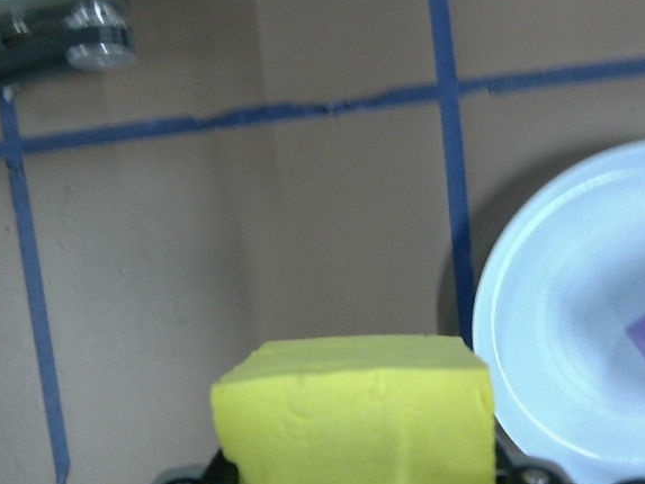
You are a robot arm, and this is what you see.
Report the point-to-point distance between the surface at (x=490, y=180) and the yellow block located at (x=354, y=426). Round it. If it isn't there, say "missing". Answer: 18 cm
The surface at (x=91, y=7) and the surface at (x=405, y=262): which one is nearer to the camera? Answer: the surface at (x=91, y=7)
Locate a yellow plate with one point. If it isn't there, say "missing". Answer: missing
